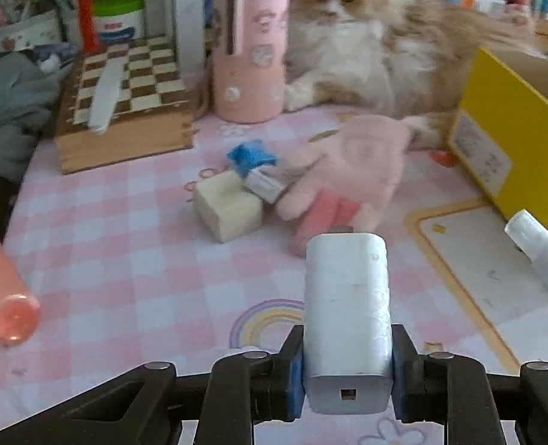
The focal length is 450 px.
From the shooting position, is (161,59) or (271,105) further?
(161,59)

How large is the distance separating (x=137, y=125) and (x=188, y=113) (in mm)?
55

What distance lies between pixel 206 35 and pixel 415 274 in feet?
1.57

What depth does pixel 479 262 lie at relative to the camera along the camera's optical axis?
0.34 m

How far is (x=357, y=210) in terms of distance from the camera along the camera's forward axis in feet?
1.10

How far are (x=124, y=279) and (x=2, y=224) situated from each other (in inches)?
6.65

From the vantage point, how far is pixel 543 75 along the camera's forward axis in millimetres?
400

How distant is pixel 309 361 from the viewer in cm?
11.6

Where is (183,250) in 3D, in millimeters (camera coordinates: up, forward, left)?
(-22, 355, 73)

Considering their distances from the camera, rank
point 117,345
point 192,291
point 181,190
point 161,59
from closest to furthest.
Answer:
point 117,345, point 192,291, point 181,190, point 161,59

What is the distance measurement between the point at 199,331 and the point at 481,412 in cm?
24.6

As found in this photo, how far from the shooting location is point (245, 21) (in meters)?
0.43

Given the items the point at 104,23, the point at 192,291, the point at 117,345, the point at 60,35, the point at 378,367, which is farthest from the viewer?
the point at 60,35

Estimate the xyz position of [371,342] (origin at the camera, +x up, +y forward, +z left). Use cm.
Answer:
(-3.2, 11.5, -2.5)

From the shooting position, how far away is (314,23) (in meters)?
0.54

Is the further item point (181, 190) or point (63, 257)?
point (181, 190)

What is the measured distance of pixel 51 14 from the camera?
2.134 feet

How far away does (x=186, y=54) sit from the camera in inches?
23.68

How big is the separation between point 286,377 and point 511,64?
1.351ft

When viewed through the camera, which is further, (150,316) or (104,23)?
(104,23)

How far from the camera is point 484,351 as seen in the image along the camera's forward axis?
0.907 ft

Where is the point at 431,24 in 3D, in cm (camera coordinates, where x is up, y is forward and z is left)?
(25.3, 50.4, -19.1)

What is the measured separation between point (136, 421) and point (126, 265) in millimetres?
283
